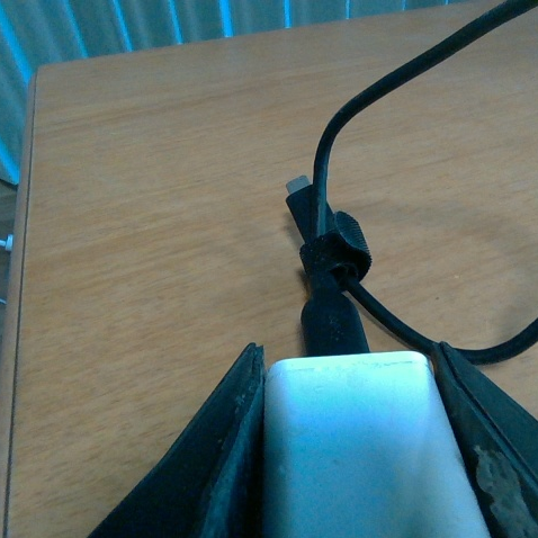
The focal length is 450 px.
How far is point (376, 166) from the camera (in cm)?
21.7
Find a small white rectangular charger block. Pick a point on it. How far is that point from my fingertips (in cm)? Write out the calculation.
Where the fingertips would meet: pixel (339, 371), depth ≈ 10.2 cm
Small white rectangular charger block: pixel (364, 462), depth ≈ 7.5 cm
Ahead = object depth − fingertip depth = 7.5 − 10.2 = -2.7 cm
Right of the fingertips ≈ 0.2 cm
Down from the fingertips ≈ 1.0 cm
Total distance = √(ahead² + right² + down²) = √((-2.7)² + 0.2² + 1.0²) = 2.9 cm
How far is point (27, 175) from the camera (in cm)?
22.4
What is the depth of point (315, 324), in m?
0.114
